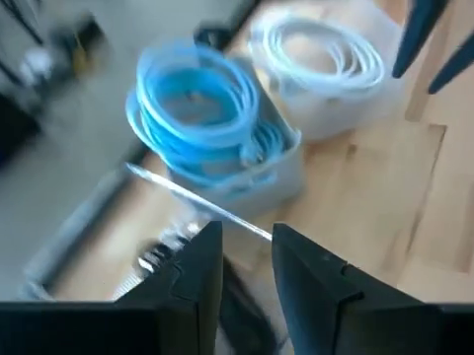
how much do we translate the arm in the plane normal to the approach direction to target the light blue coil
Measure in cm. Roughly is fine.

left: 5, up: 0

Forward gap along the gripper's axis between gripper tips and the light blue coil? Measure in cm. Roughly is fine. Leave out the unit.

34

